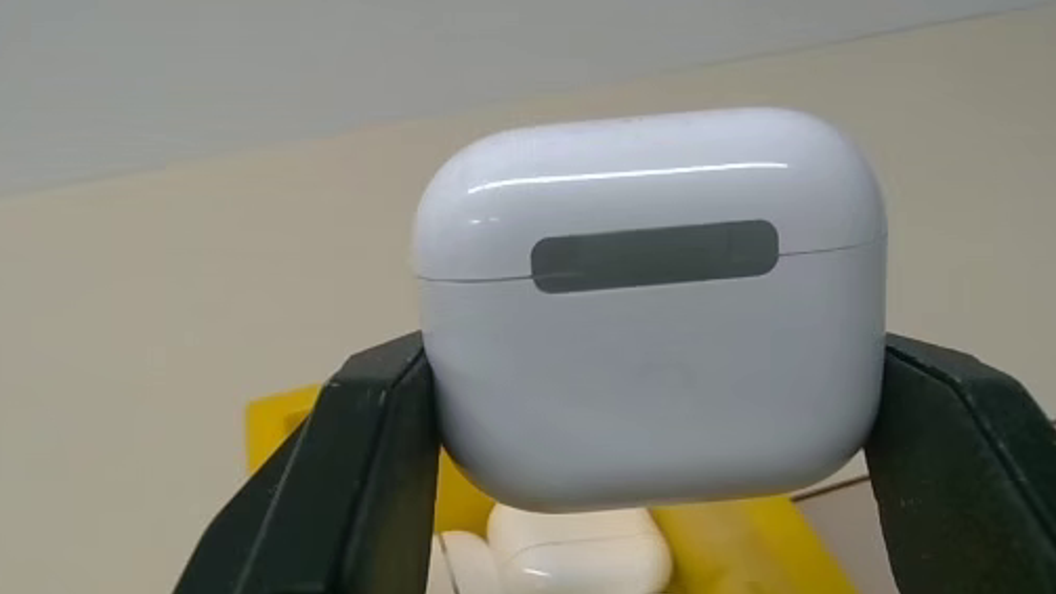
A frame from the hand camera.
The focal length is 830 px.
Planning a pinch grasp on the white case near column 656, row 290: how wide is it? Answer in mm. A rough figure will do. Answer in JSON.
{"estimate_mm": 47}
How far off is the white case near column 656, row 290 from whoever took this picture? Answer in mm. A rough figure will do. Answer in JSON.
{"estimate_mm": 83}
